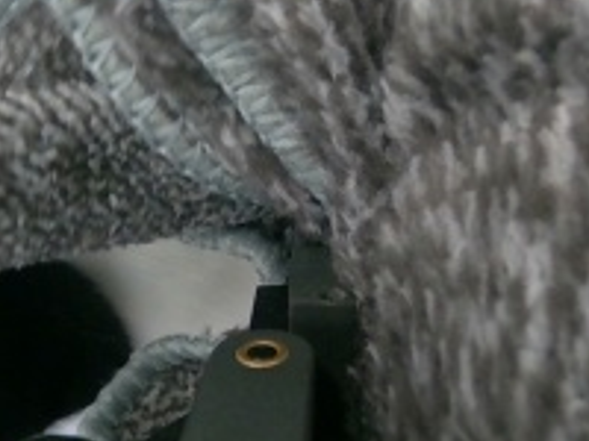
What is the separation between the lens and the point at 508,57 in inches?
2.38

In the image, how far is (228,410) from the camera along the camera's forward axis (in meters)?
0.066

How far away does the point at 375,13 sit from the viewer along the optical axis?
0.077 metres

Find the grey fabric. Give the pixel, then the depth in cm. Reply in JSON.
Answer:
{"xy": [531, 227], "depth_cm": 5.8}

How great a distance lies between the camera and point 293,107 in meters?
0.090

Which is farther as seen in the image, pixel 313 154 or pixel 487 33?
pixel 313 154

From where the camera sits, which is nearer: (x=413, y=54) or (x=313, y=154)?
(x=413, y=54)

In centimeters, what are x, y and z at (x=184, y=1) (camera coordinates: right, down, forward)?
(-1.6, -3.2, 9.3)

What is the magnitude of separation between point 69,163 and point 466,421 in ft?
0.243

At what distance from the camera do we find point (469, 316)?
6.3 cm

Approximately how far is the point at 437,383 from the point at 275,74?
0.048 meters

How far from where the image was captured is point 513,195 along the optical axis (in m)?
0.060

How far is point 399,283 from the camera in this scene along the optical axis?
0.236 ft

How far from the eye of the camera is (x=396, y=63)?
2.79 inches

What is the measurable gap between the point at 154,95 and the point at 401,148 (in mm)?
46

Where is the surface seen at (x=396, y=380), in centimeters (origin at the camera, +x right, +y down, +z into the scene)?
(1.2, 1.8, 7.2)

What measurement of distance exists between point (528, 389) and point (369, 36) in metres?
0.045
